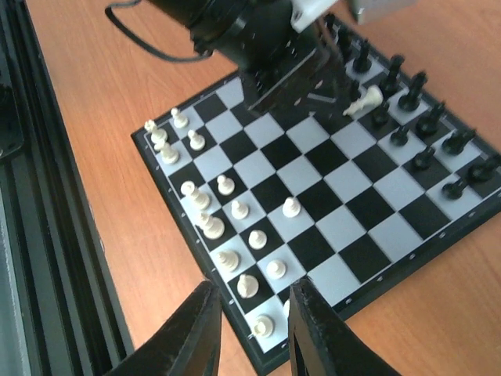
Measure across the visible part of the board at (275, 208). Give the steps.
Actual span: about 24.5 cm
Edge pixels: (194, 256), (415, 126)
Apparent span = sqrt((415 - 194)^2 + (256 - 126)^2) = 256 px
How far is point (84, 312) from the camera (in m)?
0.305
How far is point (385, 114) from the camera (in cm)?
29.4
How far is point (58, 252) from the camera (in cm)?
33.1
